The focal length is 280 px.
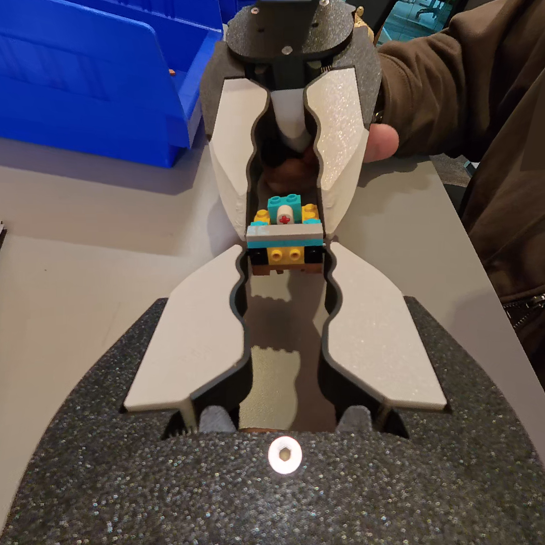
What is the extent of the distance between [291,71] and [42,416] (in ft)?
0.711

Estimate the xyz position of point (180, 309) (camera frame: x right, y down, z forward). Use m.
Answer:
(-0.029, 0.012, 0.090)

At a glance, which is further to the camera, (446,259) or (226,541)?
(446,259)

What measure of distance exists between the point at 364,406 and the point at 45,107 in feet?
0.892

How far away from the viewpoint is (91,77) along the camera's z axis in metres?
0.180

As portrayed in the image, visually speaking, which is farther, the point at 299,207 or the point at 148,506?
the point at 299,207

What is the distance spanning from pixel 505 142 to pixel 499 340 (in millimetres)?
204

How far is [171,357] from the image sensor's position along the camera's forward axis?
0.245 feet

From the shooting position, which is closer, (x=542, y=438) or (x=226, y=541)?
(x=226, y=541)

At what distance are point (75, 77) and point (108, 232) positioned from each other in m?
0.099

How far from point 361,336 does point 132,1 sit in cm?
41.2

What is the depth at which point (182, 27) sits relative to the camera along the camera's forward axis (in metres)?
0.306

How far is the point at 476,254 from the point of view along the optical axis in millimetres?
260

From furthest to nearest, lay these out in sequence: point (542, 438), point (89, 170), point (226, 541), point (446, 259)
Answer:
point (446, 259), point (89, 170), point (542, 438), point (226, 541)

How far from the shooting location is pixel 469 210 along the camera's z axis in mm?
312

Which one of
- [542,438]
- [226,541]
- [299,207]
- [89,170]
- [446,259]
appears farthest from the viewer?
[446,259]

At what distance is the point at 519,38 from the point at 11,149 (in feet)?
1.542

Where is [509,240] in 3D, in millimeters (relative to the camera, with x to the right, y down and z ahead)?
(219, -30, 241)

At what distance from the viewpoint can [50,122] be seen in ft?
0.693

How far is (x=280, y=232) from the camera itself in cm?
11.8

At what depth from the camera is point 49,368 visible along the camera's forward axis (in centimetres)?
14.6

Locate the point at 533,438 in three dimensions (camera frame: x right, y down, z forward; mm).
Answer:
(167, 106, 168)

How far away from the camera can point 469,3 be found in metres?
0.597
